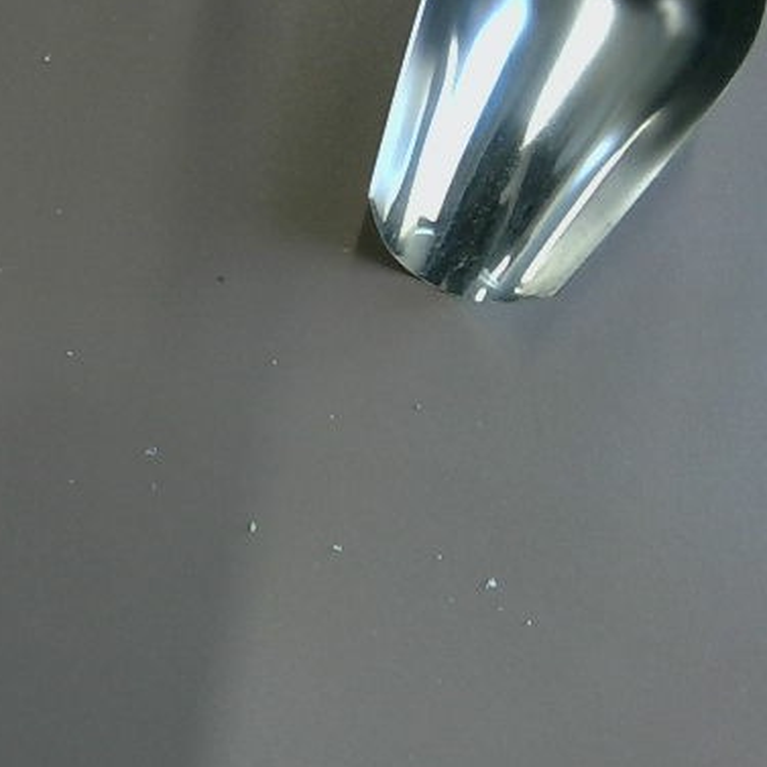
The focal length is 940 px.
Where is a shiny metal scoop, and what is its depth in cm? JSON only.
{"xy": [566, 72], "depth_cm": 28.9}
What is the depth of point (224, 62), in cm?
31.7
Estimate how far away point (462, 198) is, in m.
0.296
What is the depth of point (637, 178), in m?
0.281
